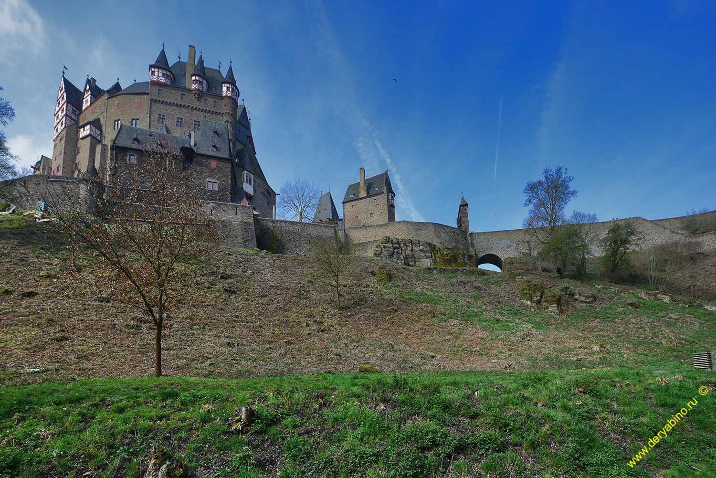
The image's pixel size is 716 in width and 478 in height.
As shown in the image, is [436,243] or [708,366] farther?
[436,243]

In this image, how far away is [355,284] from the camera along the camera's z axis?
79.3 feet

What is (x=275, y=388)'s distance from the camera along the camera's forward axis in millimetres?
7723

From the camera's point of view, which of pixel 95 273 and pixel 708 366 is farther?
pixel 95 273

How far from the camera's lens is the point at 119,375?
9414 mm

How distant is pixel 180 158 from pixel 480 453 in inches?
1358

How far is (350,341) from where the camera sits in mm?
15773

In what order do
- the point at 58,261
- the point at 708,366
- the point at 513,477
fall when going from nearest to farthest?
the point at 513,477, the point at 708,366, the point at 58,261

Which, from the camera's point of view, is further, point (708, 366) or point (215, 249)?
point (215, 249)

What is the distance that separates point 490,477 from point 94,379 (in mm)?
9010

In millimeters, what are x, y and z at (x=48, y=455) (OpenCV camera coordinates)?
(-4623, 3241, 5160)

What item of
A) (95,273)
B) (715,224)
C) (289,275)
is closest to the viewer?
(95,273)

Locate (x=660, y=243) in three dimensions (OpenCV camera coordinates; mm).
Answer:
(27847, 439, 31719)

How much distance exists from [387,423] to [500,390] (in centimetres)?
311

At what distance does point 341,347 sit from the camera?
14891mm

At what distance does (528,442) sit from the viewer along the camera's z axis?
6.00 m

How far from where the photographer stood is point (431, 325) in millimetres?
19297

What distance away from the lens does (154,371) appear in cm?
1017

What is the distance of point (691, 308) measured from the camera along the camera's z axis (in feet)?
68.3

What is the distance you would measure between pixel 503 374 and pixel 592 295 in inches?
683

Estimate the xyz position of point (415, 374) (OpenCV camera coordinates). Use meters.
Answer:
(1.92, 4.48, 11.43)

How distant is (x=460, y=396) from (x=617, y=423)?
2.87 meters

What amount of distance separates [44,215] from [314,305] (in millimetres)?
18000
